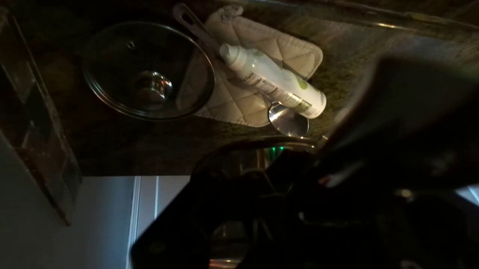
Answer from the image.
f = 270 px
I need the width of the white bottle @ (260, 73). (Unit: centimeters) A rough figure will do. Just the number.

5

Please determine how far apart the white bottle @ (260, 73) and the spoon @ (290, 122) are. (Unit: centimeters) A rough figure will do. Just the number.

17

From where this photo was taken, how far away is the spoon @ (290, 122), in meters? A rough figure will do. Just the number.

0.54

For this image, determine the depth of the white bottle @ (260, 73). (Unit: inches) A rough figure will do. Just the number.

16

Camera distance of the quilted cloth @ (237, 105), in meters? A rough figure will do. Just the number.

0.49

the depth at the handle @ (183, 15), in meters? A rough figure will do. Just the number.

0.35

